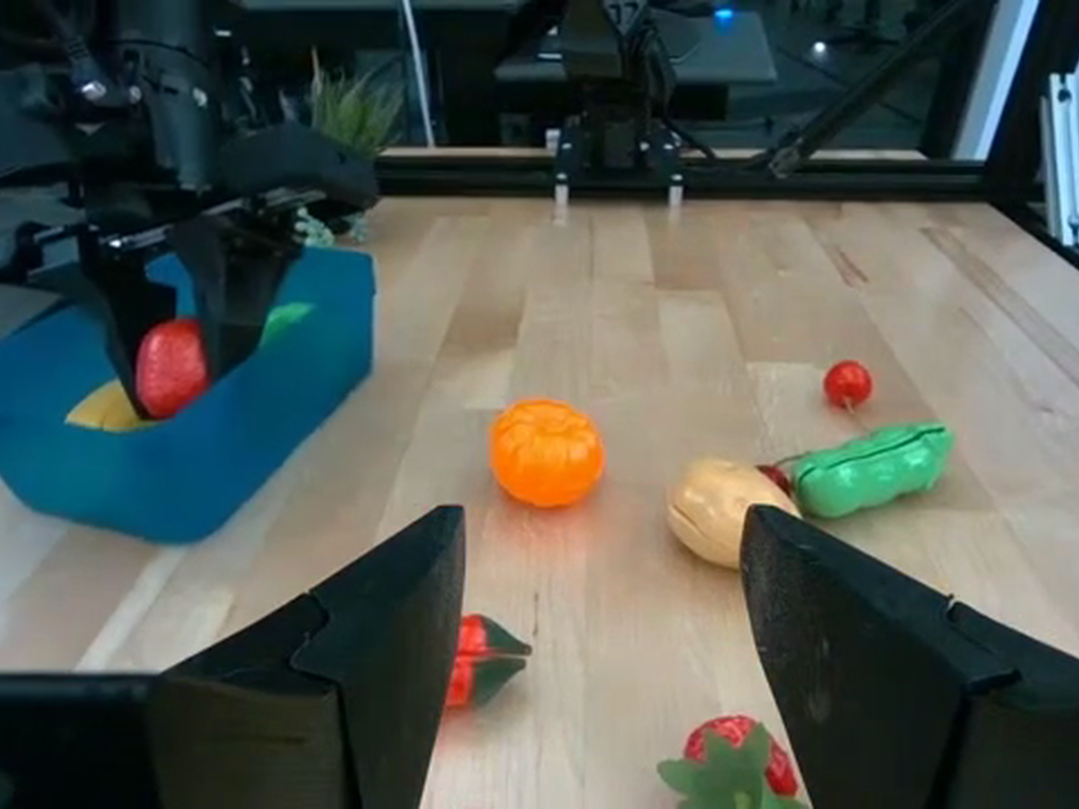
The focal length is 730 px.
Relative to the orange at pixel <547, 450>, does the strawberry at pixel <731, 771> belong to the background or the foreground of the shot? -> the foreground
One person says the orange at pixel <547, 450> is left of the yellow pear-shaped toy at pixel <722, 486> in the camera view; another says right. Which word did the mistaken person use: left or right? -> right
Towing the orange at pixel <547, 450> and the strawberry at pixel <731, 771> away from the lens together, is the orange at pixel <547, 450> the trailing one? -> no
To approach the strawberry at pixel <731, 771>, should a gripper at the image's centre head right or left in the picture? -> right
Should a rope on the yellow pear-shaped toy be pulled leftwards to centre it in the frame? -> yes
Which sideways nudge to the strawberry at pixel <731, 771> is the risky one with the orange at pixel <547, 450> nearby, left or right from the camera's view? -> left
